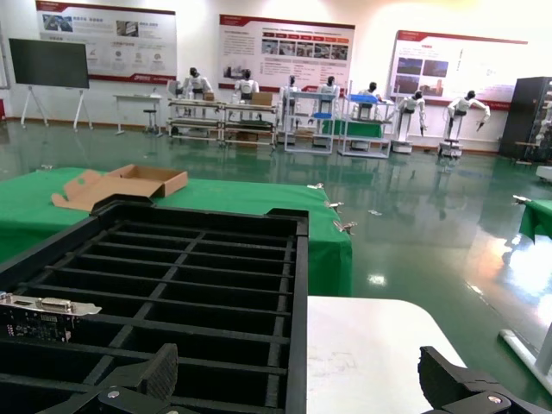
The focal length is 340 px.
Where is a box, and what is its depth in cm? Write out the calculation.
Pixel: (90, 187)
Opposite edges: (51, 198), (183, 171)
Apparent span = sqrt((183 - 51)^2 + (198 - 171)^2) = 135 px
True span ≈ 45.7 cm
Depth = focal length * true span / apparent span = 340 * 45.7 / 135 = 115.1 cm
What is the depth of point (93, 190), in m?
1.111
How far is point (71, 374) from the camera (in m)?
0.284
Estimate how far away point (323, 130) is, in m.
5.655
